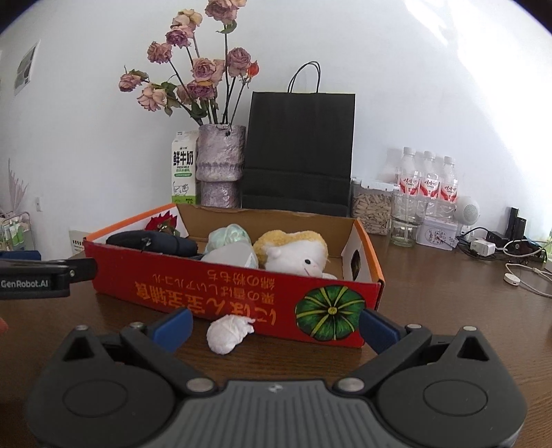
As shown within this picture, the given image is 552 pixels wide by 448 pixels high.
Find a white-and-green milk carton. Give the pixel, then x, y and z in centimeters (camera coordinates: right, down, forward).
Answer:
(184, 172), at (-25.7, -21.0, 65.8)

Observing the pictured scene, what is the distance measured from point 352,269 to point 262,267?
12.3 cm

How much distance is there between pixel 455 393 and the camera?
0.043m

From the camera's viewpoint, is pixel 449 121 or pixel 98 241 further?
pixel 449 121

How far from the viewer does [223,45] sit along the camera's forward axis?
1.951ft

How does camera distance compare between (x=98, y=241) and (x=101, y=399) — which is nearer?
(x=101, y=399)

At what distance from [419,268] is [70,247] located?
1.475m

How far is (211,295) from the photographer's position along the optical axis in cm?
22.6

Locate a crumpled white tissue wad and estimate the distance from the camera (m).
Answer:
[228,333], 0.205 m

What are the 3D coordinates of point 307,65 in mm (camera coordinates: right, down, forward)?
(84, -502, 571)

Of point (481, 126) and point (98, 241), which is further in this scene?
point (481, 126)

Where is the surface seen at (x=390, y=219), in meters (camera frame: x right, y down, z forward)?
(0.274, -0.070, 0.575)

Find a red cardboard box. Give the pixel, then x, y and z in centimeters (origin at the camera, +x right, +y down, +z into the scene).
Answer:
[242,293], at (-3.0, 3.9, 21.8)

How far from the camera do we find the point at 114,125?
76.1 centimetres

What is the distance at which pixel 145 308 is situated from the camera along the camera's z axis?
25.7 cm

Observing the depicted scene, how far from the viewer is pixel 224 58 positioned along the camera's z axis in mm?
612

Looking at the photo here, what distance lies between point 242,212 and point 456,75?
0.732 m

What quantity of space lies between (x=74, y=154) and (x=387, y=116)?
125.6cm

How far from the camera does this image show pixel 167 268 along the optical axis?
0.734 ft

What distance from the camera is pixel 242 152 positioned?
62.8 centimetres
